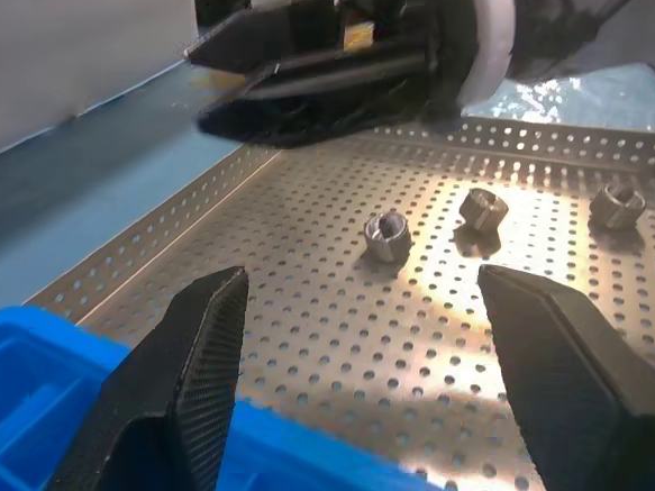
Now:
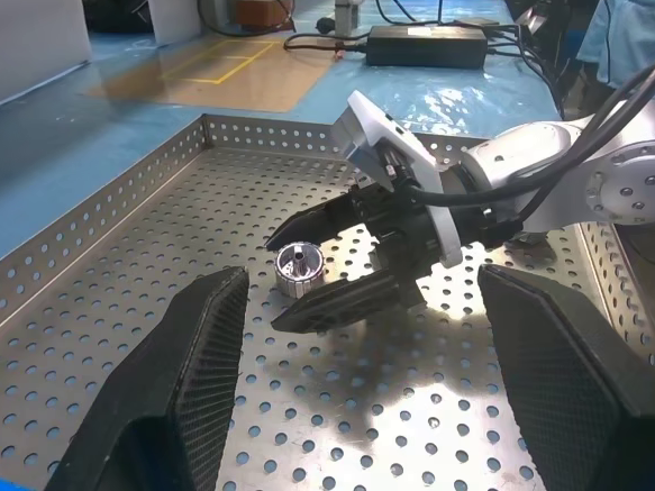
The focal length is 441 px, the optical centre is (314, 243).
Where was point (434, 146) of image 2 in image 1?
[522, 133]
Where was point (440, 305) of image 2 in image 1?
hidden
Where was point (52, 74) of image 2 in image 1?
[169, 64]
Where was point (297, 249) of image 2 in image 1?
[381, 216]
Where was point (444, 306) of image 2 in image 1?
hidden
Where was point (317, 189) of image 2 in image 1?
[406, 171]
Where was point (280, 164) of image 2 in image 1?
[371, 148]
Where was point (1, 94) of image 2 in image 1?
[130, 83]
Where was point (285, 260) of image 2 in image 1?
[371, 230]
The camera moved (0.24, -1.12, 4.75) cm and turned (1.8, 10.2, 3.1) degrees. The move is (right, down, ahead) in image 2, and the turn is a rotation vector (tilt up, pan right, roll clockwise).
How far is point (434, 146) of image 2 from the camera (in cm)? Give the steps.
Same point in image 1: (522, 133)
Lens distortion: small
Corrected for the turn = (522, 133) rotated by (-1.8, -10.2, -3.1) degrees = (426, 146)
Shift in x = 426 − 434 = -8 px, too small to triangulate
Depth by eye ≈ 44.1 cm
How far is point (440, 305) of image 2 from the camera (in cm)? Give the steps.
Same point in image 1: hidden, so can't triangulate
Depth by eye ≈ 28.6 cm
